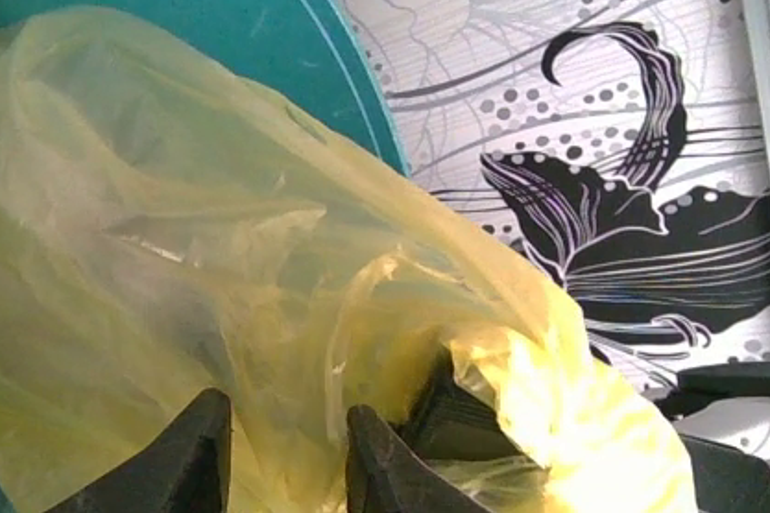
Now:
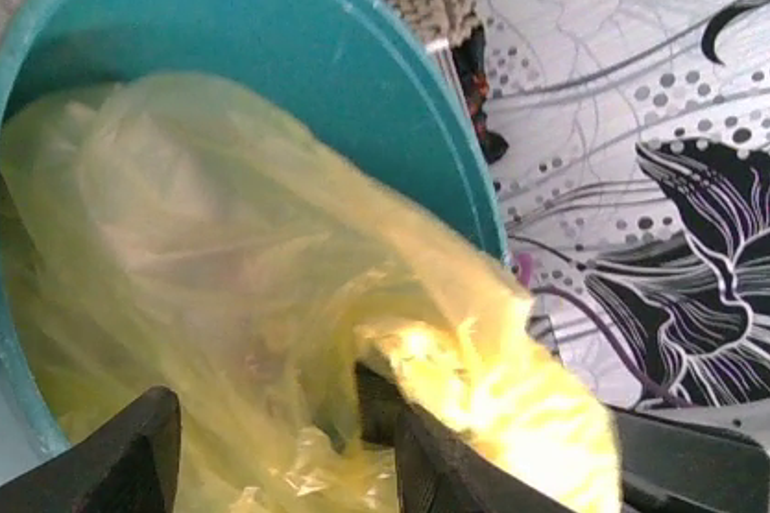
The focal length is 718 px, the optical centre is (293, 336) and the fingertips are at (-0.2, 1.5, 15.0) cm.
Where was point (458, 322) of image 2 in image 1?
[543, 331]
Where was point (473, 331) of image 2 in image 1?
[558, 342]
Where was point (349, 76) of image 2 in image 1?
[270, 48]
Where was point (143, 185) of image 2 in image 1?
[93, 132]
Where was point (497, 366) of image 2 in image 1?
[579, 381]
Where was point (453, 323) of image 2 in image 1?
[538, 333]
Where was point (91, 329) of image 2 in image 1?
[8, 333]
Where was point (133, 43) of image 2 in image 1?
out of view
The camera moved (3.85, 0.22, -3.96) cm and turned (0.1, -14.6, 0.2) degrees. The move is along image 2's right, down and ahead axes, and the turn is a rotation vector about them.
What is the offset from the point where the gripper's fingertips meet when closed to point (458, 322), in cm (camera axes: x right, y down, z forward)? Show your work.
Same point in image 1: (543, 331)
Lens distortion: small
With the camera's turn undone = (543, 331) rotated by (-0.1, 14.6, -0.2) degrees = (774, 330)
Disparity in x = 774 − 458 = 316 px
Pixels from centre = 774 − 293 = 481 px
Depth = (focal length × move right − pixels from centre × move ahead) ÷ disparity = (718 × 3.85 − 481 × (-3.96)) ÷ 316 = (2764.3 − (-1904.76)) ÷ 316 = 4669.06 ÷ 316 = 14.8 cm
Right of the camera = (x − centre x) × depth ÷ focal length = (458 − 293) × 14.8 ÷ 718 = 3.4 cm
Down from the camera = (y − centre y) × depth ÷ focal length = (322 − 336) × 14.8 ÷ 718 = -0.3 cm
From the fingertips = (right, down, depth) − fingertips = (3.4, -0.3, 14.8) − (-0.2, 1.5, 15.0) = (3.6, -1.8, -0.2) cm
Between the fingers? maybe
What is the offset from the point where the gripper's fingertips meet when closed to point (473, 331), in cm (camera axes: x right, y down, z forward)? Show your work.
Same point in image 1: (558, 342)
Lens distortion: small
With the camera's turn undone = (558, 342) rotated by (-0.1, 14.6, -0.2) degrees = (793, 343)
Disparity in x = 793 − 473 = 320 px
Pixels from centre = 793 − 293 = 500 px
Depth = (focal length × move right − pixels from centre × move ahead) ÷ disparity = (718 × 3.85 − 500 × (-3.96)) ÷ 320 = (2764.3 − (-1980)) ÷ 320 = 4744.3 ÷ 320 = 14.8 cm
Right of the camera = (x − centre x) × depth ÷ focal length = (473 − 293) × 14.8 ÷ 718 = 3.7 cm
Down from the camera = (y − centre y) × depth ÷ focal length = (331 − 336) × 14.8 ÷ 718 = -0.1 cm
From the fingertips = (right, down, depth) − fingertips = (3.7, -0.1, 14.8) − (-0.2, 1.5, 15.0) = (3.9, -1.6, -0.2) cm
Between the fingers? maybe
